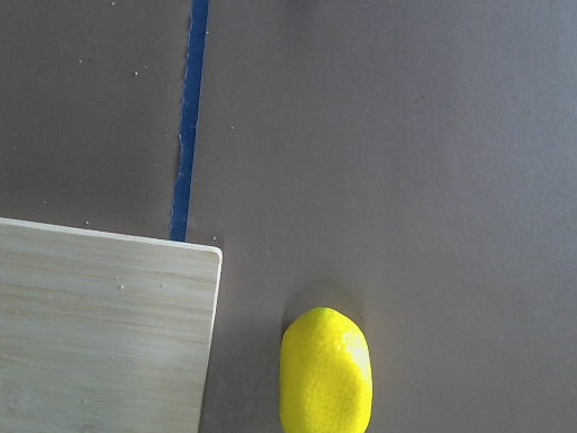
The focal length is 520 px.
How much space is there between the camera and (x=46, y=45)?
307mm

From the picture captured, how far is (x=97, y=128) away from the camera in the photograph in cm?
31.3

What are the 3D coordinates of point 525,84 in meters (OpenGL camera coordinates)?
(0.148, 0.083, -0.326)

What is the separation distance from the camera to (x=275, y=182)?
322 millimetres

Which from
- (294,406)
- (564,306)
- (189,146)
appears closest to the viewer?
(294,406)

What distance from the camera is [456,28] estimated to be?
32.0cm

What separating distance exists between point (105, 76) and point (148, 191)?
0.245 feet

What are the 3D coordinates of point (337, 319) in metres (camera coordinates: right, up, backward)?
(0.028, -0.060, -0.305)

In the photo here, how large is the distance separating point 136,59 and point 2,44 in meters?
0.081

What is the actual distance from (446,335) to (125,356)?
20.2 cm

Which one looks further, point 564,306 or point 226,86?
point 564,306

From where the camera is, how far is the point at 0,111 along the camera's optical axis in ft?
1.012

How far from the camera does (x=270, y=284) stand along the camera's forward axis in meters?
0.328

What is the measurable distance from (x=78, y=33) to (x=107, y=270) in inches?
5.70

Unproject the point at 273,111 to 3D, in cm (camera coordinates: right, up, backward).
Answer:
(-0.9, 6.5, -31.8)

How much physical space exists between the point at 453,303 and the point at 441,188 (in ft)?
0.244

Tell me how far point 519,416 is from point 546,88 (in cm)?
21.2

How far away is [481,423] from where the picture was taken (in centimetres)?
34.4

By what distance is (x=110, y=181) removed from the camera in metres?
0.316

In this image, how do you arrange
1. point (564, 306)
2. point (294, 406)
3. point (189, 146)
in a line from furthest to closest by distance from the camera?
point (564, 306) > point (189, 146) > point (294, 406)

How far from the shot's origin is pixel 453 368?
340 millimetres

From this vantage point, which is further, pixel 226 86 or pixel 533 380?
pixel 533 380

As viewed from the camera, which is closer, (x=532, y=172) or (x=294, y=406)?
(x=294, y=406)
